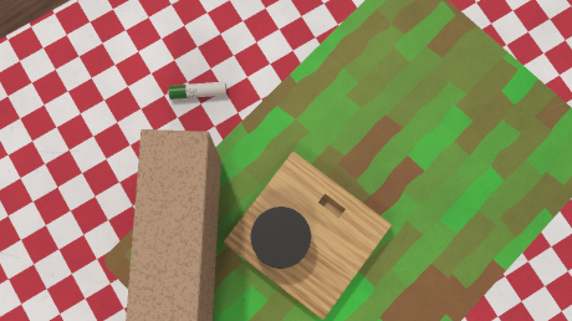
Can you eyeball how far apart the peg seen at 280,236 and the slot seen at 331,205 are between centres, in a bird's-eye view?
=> 45mm
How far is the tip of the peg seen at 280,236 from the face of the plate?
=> 20mm
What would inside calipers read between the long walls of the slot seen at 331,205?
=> 9mm
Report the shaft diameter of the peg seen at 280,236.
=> 42mm
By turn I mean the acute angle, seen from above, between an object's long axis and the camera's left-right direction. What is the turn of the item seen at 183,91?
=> 5 degrees
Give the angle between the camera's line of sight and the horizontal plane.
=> 79 degrees
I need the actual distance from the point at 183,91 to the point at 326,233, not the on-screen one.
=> 152mm
